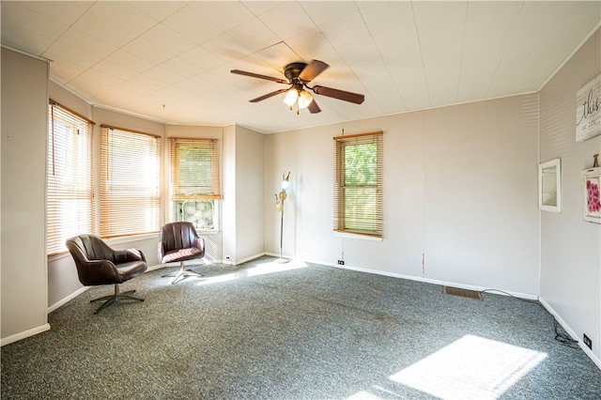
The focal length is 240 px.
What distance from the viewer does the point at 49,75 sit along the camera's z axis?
2521 mm

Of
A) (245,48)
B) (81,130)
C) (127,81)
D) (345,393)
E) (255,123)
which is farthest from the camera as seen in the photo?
(255,123)

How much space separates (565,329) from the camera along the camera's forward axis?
2.41 metres

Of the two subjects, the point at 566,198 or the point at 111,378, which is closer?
the point at 111,378

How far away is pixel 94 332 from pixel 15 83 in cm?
251

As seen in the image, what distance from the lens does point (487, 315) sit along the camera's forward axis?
2.78 metres

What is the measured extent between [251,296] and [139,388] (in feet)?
5.40

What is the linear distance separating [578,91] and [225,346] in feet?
13.0

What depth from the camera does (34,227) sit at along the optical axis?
2383 mm

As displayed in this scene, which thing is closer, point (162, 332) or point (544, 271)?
point (162, 332)

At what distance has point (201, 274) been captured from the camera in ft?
13.6

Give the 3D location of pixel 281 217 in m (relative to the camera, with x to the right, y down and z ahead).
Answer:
(-0.42, 0.38, 5.22)

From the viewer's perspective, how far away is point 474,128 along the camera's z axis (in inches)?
137

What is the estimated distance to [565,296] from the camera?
2469mm

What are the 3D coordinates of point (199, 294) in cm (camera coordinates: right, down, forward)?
(-140, 131, 336)

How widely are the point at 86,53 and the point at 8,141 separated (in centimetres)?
108

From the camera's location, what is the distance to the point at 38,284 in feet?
7.96

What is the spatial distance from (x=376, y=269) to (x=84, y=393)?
381cm

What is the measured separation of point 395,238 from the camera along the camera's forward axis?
13.3 ft

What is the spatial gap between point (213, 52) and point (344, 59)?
4.14 ft

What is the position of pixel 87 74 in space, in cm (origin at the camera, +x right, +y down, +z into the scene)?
(-243, -143, 276)

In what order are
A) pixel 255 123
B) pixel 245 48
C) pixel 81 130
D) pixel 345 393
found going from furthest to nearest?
pixel 255 123 > pixel 81 130 > pixel 245 48 > pixel 345 393

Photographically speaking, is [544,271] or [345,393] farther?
[544,271]
